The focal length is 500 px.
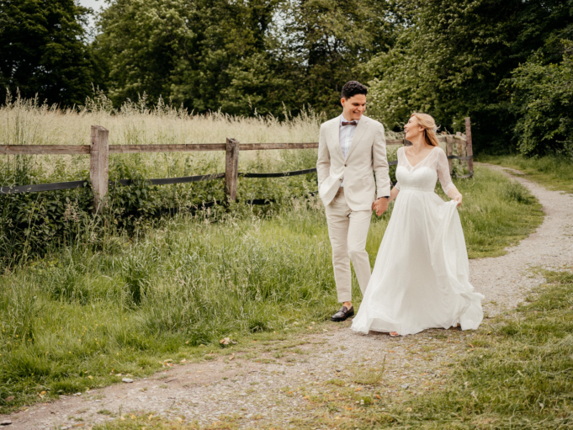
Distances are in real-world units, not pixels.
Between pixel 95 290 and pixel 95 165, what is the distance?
2118 mm

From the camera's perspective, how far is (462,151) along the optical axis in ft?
52.4

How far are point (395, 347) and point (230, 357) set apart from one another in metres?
1.39

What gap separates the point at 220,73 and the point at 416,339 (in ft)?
109

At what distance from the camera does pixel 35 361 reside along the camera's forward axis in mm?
3884

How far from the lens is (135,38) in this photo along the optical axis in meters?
35.9

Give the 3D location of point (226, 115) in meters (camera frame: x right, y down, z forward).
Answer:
(-1.63, -2.72, 13.70)

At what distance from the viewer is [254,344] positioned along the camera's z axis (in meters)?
4.54

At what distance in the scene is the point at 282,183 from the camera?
10.4 m

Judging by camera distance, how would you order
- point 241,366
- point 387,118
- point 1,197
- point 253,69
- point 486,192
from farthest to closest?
point 253,69 > point 387,118 > point 486,192 > point 1,197 > point 241,366

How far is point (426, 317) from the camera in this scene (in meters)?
4.71

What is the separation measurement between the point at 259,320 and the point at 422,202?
1.99m

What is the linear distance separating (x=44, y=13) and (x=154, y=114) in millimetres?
26484

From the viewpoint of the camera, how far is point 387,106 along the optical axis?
25.9 meters

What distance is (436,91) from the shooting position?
2492 centimetres

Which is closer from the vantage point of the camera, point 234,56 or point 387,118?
point 387,118

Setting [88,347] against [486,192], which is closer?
[88,347]

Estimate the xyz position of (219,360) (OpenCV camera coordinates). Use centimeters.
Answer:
(-56, 122, 419)

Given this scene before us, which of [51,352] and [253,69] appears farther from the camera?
[253,69]

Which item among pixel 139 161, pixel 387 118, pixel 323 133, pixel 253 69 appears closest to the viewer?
pixel 323 133

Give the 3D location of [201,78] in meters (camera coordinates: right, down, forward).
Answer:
(-5.92, -9.50, 34.89)

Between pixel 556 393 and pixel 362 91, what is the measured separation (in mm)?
3018

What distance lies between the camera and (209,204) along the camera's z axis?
27.5 feet
